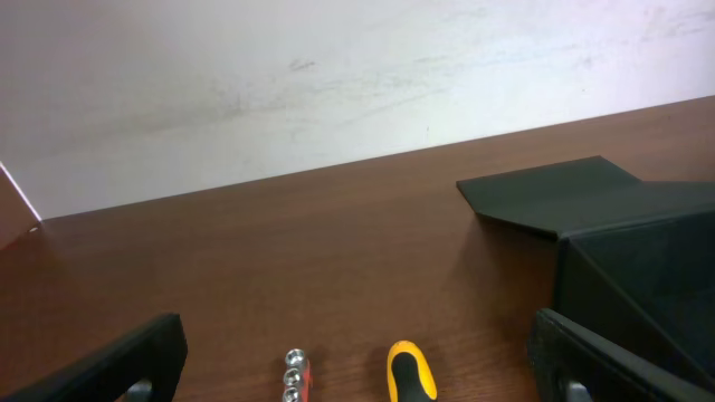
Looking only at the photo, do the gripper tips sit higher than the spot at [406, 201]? No.
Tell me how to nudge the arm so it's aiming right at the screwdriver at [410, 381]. Right: 3.4 centimetres and down: 13.2 centimetres.
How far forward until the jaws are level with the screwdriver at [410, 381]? 8.6 centimetres.
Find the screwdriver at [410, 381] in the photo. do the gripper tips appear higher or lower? Higher.
